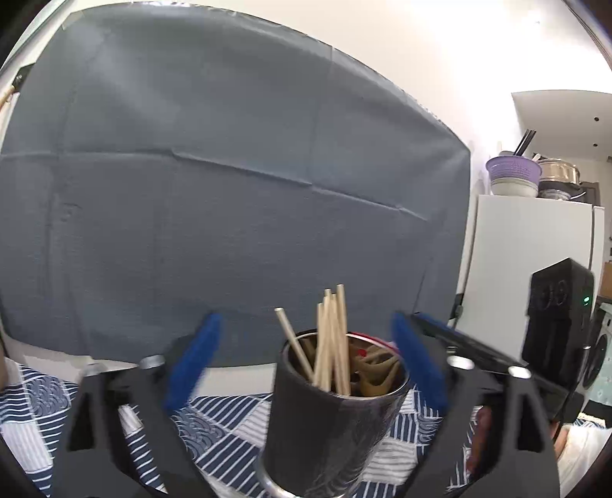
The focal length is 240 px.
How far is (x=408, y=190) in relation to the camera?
1.564ft

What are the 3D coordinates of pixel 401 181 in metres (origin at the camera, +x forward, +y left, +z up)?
(0.462, -0.203, 0.143)

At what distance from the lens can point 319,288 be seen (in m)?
0.401

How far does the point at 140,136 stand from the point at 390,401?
0.382m

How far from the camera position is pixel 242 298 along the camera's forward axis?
0.339m

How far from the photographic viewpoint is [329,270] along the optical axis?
40.6 centimetres

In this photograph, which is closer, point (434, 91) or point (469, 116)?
point (434, 91)

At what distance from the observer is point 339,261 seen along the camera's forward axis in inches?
16.21

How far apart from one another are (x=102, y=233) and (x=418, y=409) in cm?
53.4

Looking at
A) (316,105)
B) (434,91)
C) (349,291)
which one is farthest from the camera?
(434,91)

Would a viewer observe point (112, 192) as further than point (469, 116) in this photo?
No

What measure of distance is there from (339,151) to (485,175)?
2.382 ft

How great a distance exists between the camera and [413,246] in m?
0.509

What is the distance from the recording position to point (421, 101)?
0.472 meters

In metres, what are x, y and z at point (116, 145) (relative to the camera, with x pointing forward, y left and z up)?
(0.218, 0.252, 0.138)

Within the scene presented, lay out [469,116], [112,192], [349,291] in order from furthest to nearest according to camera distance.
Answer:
[469,116], [349,291], [112,192]

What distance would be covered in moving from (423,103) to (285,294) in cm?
57.1

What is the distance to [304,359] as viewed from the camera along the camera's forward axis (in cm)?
17.5

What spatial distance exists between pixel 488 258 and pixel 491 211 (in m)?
0.161

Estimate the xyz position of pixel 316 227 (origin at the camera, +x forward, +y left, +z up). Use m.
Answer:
(0.380, -0.017, 0.034)

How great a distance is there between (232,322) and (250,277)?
75mm

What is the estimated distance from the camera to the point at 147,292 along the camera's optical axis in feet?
0.886

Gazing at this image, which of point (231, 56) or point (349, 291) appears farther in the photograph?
point (349, 291)
